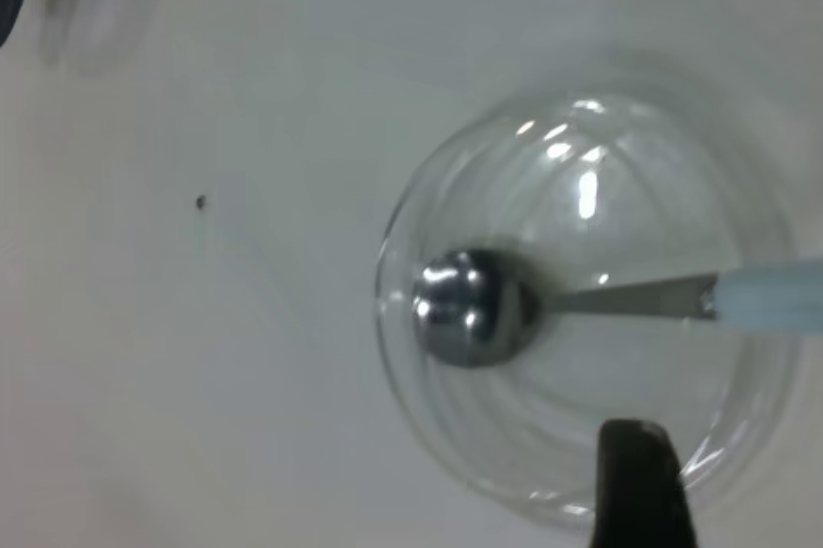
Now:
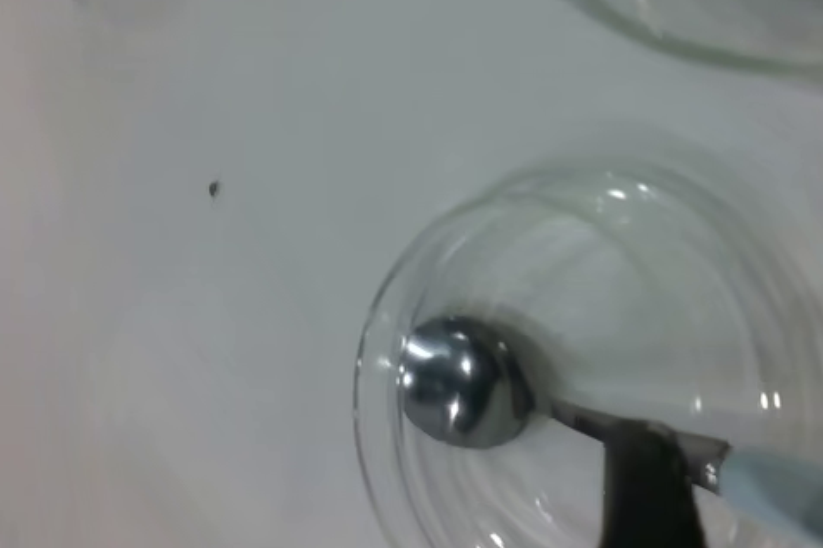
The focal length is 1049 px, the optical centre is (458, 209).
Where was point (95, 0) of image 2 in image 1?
[64, 58]
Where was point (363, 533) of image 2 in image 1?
[409, 476]
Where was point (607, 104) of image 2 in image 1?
[556, 33]
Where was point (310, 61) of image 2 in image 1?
[279, 62]
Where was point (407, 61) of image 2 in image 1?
[369, 40]
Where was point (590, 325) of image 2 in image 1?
[578, 231]
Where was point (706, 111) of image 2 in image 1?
[643, 17]
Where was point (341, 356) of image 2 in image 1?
[358, 321]
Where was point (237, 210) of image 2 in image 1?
[236, 214]
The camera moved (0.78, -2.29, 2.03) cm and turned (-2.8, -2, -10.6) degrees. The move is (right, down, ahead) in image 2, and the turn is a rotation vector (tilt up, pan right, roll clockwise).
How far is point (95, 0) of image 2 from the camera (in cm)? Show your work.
In image 1: (64, 58)
Lens distortion: small
Without the rotation = (64, 58) rotated by (2.8, 2, 10.6) degrees = (140, -59)
Parallax in y = -59 - 0 = -59 px
Pixels from centre = -59 - 209 = -268 px
Depth = (focal length * move down - pixels from centre * move ahead) / parallax = (1049 * (-2.29) - (-268) * 2.03) / (-59) = (-2402.21 - (-544.04)) / (-59) = -1858.17 / (-59) = 31.5 cm
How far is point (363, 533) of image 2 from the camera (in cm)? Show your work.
In image 1: (409, 476)
Lens distortion: small
Without the rotation = (409, 476) rotated by (2.8, 2, 10.6) degrees = (403, 412)
Parallax in y = 412 - 533 = -121 px
Pixels from centre = 412 - 209 = 203 px
Depth = (focal length * move down - pixels from centre * move ahead) / parallax = (1049 * (-2.29) - 203 * 2.03) / (-121) = (-2402.21 - 412.09) / (-121) = -2814.3 / (-121) = 23.3 cm
